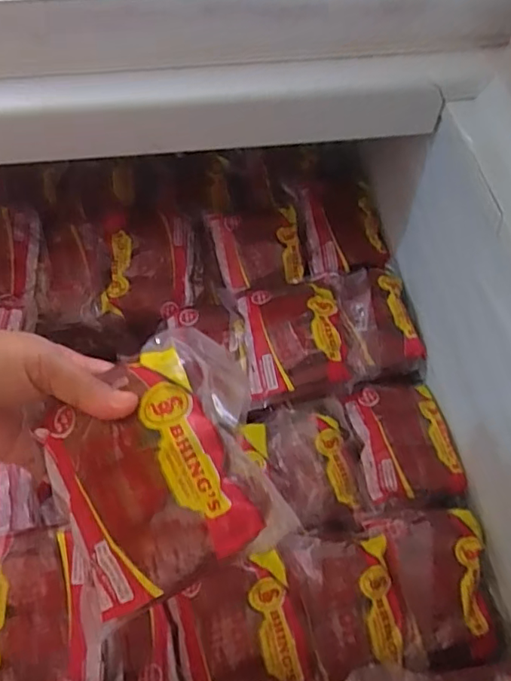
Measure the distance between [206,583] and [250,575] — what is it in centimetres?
3.7

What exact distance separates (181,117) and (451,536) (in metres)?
0.424

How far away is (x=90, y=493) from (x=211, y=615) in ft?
0.628

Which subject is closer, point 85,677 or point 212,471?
point 212,471

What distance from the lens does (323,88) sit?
17.95 inches

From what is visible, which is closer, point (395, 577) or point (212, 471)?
point (212, 471)

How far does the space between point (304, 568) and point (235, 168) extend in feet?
1.550

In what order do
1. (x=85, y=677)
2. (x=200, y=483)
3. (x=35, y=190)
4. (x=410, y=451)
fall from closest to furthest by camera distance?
(x=200, y=483)
(x=85, y=677)
(x=410, y=451)
(x=35, y=190)

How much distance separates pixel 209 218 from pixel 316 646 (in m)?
0.432

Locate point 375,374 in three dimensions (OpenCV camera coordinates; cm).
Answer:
(12.3, 3.5, 55.7)

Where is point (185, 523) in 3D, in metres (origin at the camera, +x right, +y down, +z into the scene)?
(-0.038, 0.098, 0.291)

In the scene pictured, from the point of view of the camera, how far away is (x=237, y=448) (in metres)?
0.315

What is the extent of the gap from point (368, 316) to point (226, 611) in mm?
305

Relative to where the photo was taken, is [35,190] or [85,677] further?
[35,190]

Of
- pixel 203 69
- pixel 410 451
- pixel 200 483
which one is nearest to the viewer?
pixel 200 483

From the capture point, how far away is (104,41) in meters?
0.427

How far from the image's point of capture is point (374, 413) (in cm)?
52.8

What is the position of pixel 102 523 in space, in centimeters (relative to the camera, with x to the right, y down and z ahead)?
(-8.4, 10.1, 29.9)

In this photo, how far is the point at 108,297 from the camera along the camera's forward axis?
590 millimetres

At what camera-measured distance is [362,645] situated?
1.400ft

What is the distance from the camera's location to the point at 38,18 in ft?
1.319

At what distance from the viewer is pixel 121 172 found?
67.2 cm

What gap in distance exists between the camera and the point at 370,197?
655 mm
